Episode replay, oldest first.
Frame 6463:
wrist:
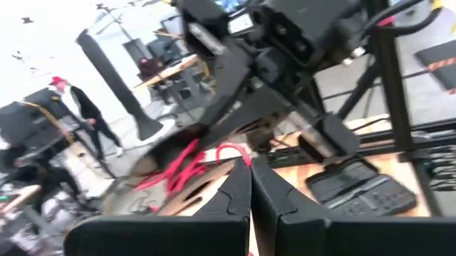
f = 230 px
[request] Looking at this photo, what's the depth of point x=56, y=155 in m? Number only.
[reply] 2.53
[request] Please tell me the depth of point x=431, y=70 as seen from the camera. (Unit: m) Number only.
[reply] 1.99
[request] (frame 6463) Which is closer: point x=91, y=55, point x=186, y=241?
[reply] point x=186, y=241
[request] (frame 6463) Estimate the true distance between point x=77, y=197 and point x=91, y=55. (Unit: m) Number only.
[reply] 1.94
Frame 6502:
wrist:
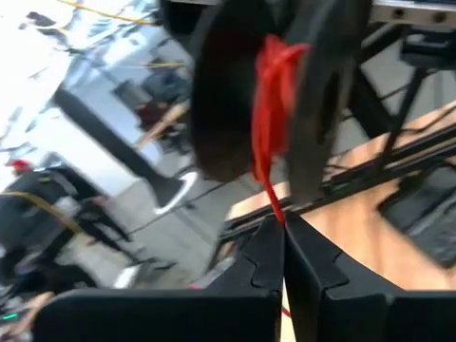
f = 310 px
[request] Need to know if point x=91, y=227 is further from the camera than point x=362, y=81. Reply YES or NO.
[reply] YES
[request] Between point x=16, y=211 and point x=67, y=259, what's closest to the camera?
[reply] point x=16, y=211
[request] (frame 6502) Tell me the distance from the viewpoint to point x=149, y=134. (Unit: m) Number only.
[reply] 3.29
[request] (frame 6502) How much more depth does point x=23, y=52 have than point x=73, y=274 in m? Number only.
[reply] 0.79
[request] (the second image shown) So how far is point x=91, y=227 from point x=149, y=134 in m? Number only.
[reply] 1.06
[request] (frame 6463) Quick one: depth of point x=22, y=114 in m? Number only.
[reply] 2.29
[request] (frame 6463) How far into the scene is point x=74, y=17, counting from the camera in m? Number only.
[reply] 3.41
